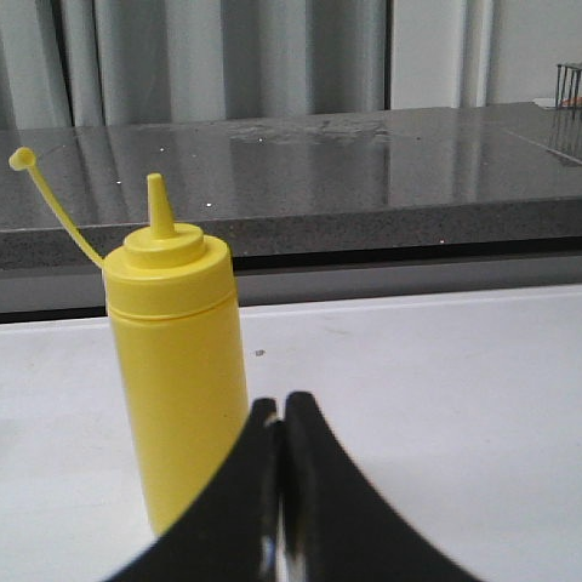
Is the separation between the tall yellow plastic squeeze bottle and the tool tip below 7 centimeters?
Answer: No.
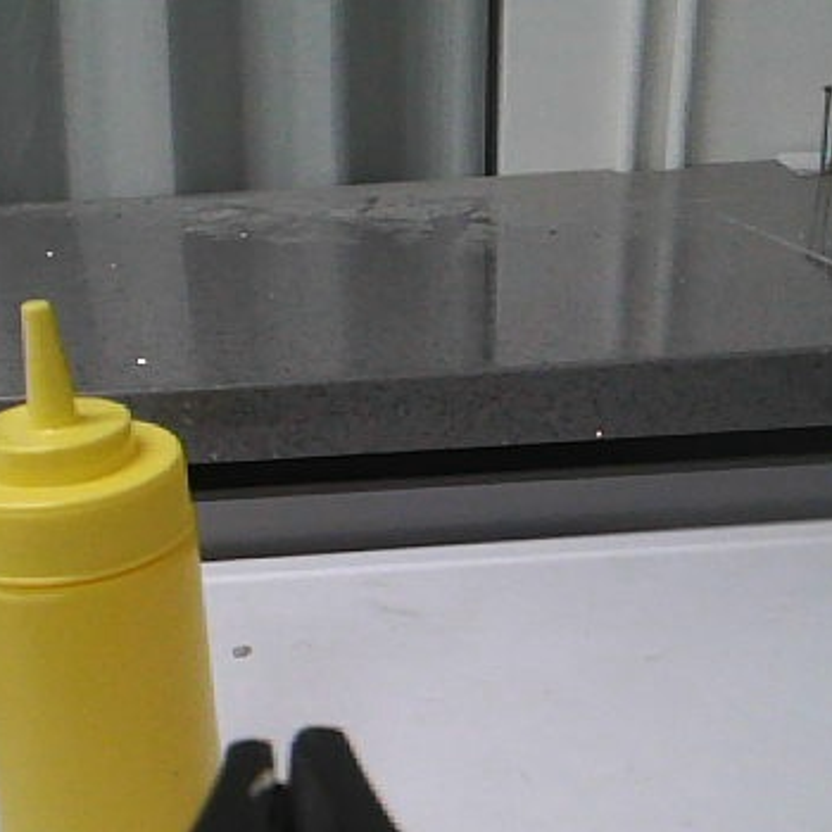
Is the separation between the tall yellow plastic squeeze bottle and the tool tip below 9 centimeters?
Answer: No.
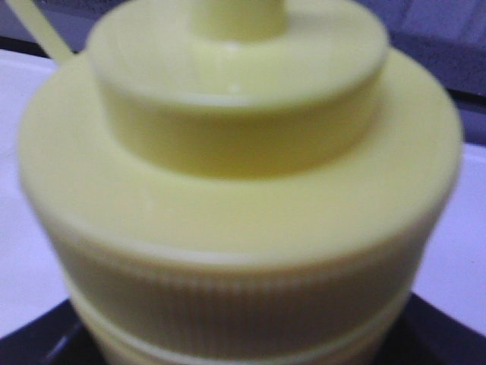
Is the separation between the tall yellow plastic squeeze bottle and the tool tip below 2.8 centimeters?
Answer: No.
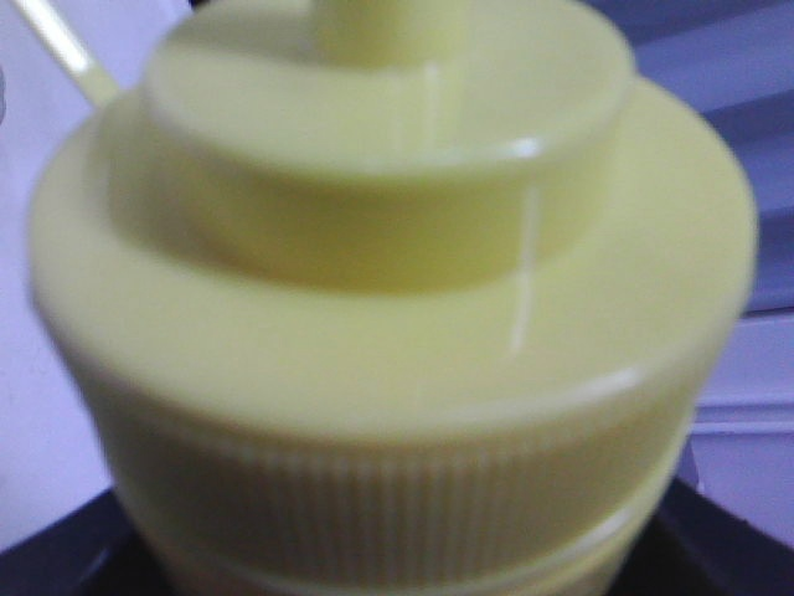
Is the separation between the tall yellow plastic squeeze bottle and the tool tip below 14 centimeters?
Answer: Yes.
